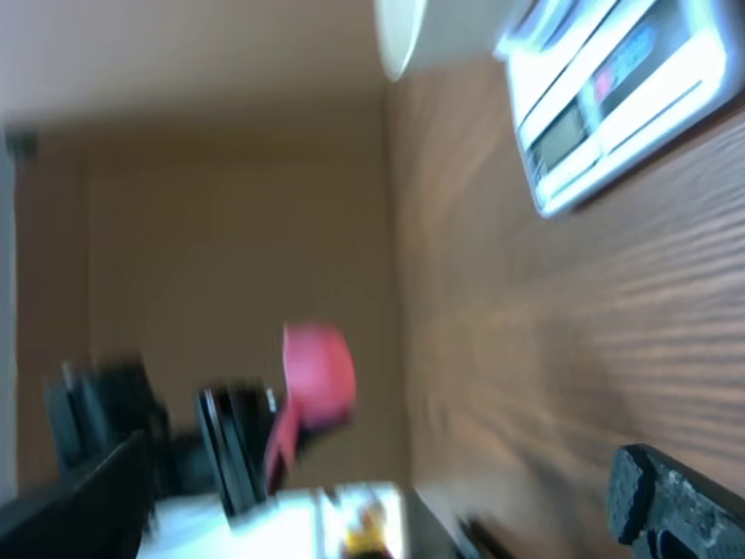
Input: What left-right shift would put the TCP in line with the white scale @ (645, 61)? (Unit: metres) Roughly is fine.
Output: 0.10 m right
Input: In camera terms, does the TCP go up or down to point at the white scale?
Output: up
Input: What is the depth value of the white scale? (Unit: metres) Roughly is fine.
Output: 0.20 m
